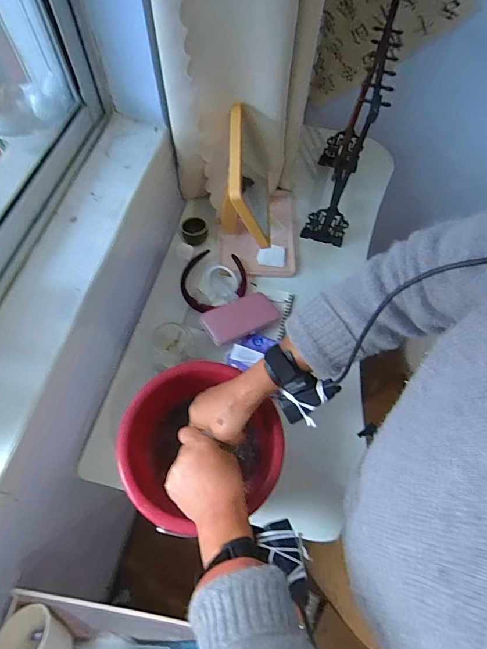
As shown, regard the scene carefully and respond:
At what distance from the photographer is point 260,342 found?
71.4 cm

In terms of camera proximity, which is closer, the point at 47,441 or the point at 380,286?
the point at 380,286

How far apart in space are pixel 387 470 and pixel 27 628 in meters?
0.556

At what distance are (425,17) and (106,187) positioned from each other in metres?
0.789

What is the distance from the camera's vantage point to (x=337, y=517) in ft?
1.971

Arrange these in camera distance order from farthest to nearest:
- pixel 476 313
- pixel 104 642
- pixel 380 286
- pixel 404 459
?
pixel 104 642
pixel 380 286
pixel 404 459
pixel 476 313

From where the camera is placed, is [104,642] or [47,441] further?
[47,441]

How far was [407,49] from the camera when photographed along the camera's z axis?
84.7cm

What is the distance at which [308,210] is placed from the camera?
919 millimetres

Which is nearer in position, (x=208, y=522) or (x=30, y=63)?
(x=208, y=522)

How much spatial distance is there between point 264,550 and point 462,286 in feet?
1.019

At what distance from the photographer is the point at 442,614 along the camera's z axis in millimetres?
219

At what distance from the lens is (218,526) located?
379 millimetres

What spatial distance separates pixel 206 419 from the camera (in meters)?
0.460

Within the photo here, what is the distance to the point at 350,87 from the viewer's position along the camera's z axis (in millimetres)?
953

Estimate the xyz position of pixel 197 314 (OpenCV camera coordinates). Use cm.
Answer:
(-9.6, -2.2, 75.8)

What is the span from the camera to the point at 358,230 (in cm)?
87.1

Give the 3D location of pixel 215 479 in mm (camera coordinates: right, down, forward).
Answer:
(-31, 173, 408)

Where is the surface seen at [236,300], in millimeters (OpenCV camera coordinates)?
(-15, -51, 750)

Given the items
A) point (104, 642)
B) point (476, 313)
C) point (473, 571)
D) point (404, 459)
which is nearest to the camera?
point (473, 571)

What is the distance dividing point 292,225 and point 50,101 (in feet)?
1.802

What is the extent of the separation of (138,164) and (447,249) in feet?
1.939

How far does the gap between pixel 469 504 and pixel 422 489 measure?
41mm
